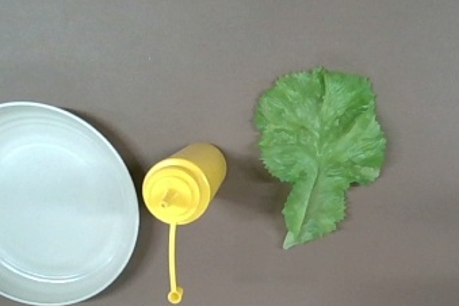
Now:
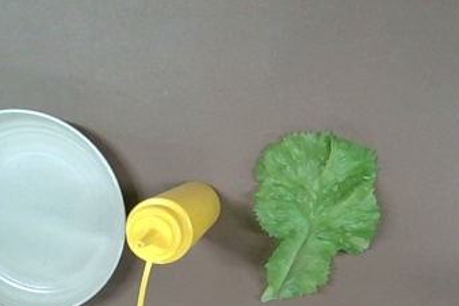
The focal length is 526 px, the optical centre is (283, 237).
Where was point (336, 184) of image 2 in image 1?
[337, 119]
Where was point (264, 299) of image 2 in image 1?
[286, 246]
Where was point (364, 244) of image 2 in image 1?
[375, 173]
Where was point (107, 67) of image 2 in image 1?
[86, 43]
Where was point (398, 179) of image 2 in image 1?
[397, 101]
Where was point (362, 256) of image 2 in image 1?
[374, 185]
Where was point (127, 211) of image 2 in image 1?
[139, 181]
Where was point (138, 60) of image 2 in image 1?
[116, 30]
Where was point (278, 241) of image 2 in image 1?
[290, 185]
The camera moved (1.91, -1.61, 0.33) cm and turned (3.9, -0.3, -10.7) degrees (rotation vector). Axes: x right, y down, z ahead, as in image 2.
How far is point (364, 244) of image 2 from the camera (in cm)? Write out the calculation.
Same point in image 1: (375, 173)
Lens distortion: small
Corrected for the turn = (375, 173) rotated by (-3.9, 0.3, 10.7) degrees = (384, 227)
Disparity in x = 384 - 364 = 20 px
Pixels from centre = 384 - 283 = 101 px
Depth = (focal length × move right - pixels from centre × move ahead) / disparity = (526 × 1.91 - 101 × 0.33) / 20 = (1004.66 - 33.33) / 20 = 971.33 / 20 = 48.6 cm
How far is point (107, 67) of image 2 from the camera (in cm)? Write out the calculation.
Same point in image 1: (86, 43)
Lens distortion: small
Corrected for the turn = (86, 43) rotated by (-3.9, 0.3, 10.7) degrees = (129, 51)
Disparity in x = 129 - 107 = 22 px
Pixels from centre = 129 - 283 = -154 px
Depth = (focal length × move right - pixels from centre × move ahead) / disparity = (526 × 1.91 - (-154) × 0.33) / 22 = (1004.66 - (-50.82)) / 22 = 1055.48 / 22 = 48.0 cm
